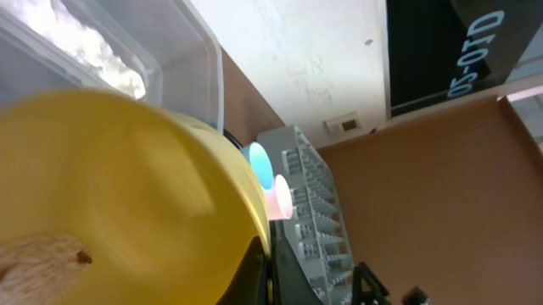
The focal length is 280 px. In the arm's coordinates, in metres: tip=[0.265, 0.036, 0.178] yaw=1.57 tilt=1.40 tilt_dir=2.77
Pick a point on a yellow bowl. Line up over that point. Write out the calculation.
Yellow bowl: at (125, 177)
Spot straight below the gripper: (93, 279)
Error right in the image ≈ -0.020 m, after correcting for the viewing angle (in raw pixels, the point is right of the landing spot)
Error up in the image ≈ 0.037 m
Image right, in the arm's axes = (cos(yaw), sin(yaw)) = (cos(1.57), sin(1.57)) = (0.001, 1.000)
Image up, in the arm's axes = (-sin(yaw), cos(yaw)) = (-1.000, 0.001)
Move = error right × image right + error up × image up = -0.020 × (0.001, 1.000) + 0.037 × (-1.000, 0.001) = (-0.037, -0.020) m
New position = tip + move = (0.265, 0.036) + (-0.037, -0.020) = (0.228, 0.016) m
Length of the move = √((-0.037)² + (-0.020)²) = 0.042 m
Already lined up (within 0.02 m)? 0.042 ≥ 0.02, so no
